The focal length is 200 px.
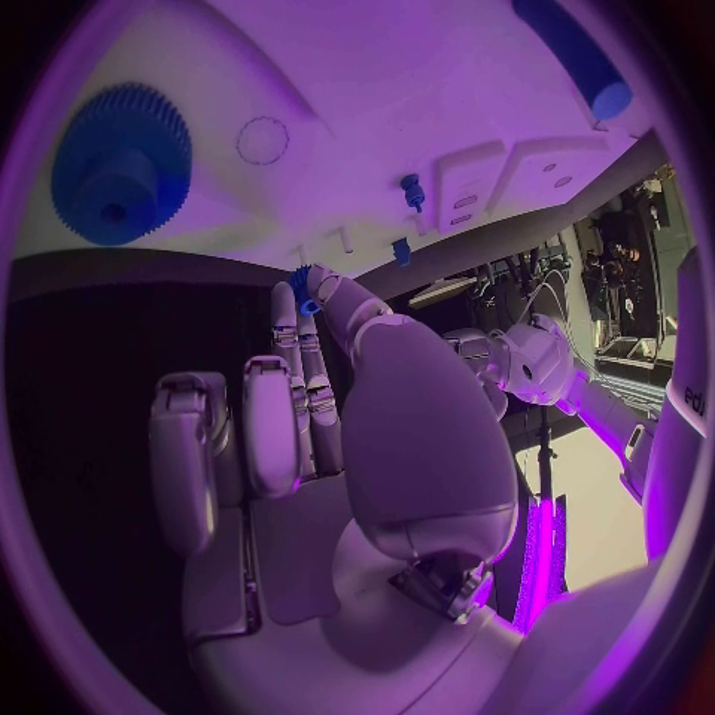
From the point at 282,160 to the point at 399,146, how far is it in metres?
0.07

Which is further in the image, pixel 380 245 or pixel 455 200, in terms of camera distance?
pixel 380 245

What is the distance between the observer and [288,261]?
7.28 inches

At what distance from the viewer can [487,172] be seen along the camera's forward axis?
0.10 metres

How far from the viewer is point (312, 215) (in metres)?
0.13

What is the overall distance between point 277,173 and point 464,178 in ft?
0.42

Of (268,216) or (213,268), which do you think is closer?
(268,216)

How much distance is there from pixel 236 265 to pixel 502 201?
269 mm

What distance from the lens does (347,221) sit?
0.15m

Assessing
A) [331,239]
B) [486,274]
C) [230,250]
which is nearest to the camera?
[230,250]

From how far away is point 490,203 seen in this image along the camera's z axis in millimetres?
154

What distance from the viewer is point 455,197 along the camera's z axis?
0.448 feet

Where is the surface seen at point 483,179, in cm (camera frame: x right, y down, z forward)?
(10.4, -11.2, 11.4)

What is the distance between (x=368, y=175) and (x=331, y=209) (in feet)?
0.12

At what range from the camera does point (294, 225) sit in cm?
13.4

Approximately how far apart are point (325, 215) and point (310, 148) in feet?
0.20

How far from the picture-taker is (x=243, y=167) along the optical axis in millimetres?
71

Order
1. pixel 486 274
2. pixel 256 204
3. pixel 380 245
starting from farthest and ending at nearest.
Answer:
pixel 486 274 > pixel 380 245 > pixel 256 204

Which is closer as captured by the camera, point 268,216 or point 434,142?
point 434,142

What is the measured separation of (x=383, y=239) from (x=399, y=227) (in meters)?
0.02

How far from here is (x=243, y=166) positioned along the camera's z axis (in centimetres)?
7.0

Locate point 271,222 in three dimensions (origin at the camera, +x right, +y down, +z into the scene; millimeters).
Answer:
(-55, -74, 120)

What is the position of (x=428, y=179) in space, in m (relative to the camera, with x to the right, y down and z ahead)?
(0.057, -0.105, 0.120)
